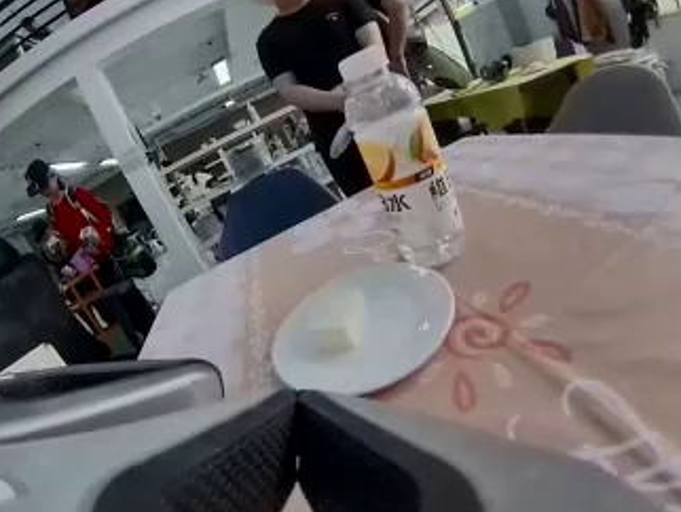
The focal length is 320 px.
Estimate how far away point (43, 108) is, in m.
2.576
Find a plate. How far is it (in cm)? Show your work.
Pixel: (402, 312)
Endpoints: (277, 375), (451, 288)
Apparent span = √((451 - 277)² + (375 - 288)²) = 195 px
True span ≈ 14.5 cm
Distance from the camera = focal length · true span / apparent span = 320 · 14.5 / 195 = 23.8 cm
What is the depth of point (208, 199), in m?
3.070
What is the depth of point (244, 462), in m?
0.072
